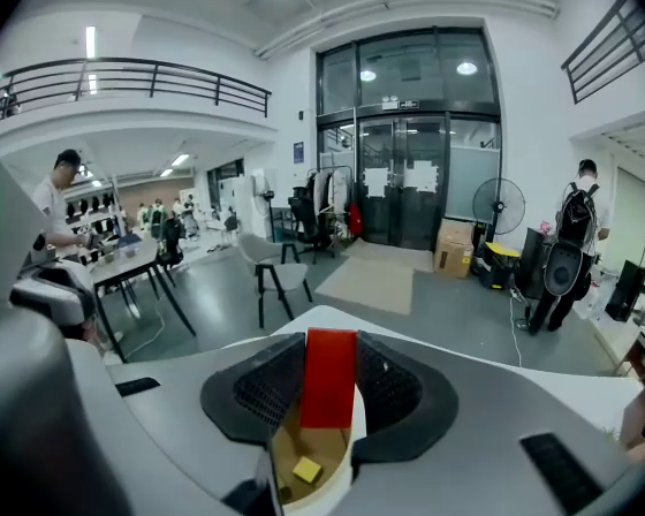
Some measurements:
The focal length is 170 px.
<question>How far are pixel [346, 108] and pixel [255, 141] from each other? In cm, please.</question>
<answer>Approx. 223.5 centimeters.</answer>
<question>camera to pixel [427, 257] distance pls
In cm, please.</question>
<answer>Approx. 269.0 centimeters.</answer>
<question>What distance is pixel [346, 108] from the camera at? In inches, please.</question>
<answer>Approx. 111.2 inches.</answer>
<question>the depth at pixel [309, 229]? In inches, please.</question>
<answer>Approx. 98.2 inches.</answer>
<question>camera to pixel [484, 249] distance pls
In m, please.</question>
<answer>Approx. 1.754 meters.</answer>
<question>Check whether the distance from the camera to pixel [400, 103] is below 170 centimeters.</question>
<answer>No.</answer>
